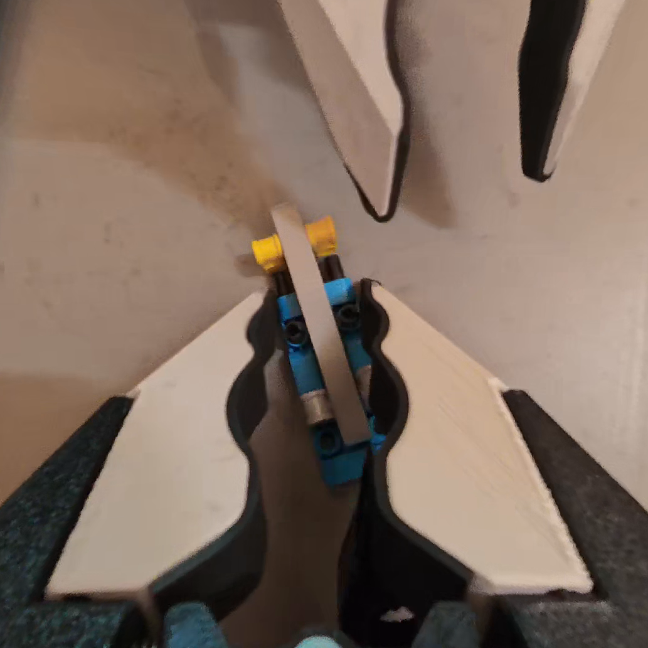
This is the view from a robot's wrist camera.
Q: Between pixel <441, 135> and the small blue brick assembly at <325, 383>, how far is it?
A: 9 cm
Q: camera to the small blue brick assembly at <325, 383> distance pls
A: 14 cm
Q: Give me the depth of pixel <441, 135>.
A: 16 cm
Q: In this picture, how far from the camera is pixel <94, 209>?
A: 16 cm
